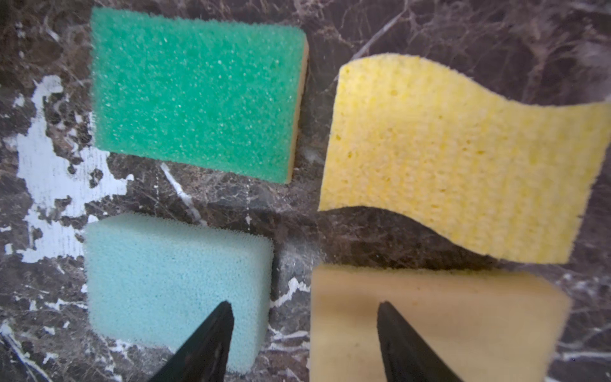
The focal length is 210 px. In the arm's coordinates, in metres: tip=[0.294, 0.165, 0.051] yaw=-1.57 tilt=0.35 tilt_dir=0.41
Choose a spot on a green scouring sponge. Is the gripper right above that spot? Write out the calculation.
Green scouring sponge: pixel (198, 95)
Where the gripper would land: (308, 295)
Gap right in the image ≈ -0.060 m
Gap up in the image ≈ 0.094 m
Image right, in the arm's axes = (cos(yaw), sin(yaw)) = (cos(-1.57), sin(-1.57)) = (0.001, -1.000)
Image up, in the arm's axes = (-sin(yaw), cos(yaw)) = (1.000, 0.001)
Move = gap right · image right + gap up · image up = -0.060 · (0.001, -1.000) + 0.094 · (1.000, 0.001) = (0.094, 0.060) m
Goal = tip + move = (0.294, 0.165) + (0.094, 0.060) = (0.388, 0.225) m
Length of the move = √(0.094² + 0.060²) = 0.112 m
Lined up (within 0.02 m)? 0.112 ≥ 0.02, so no
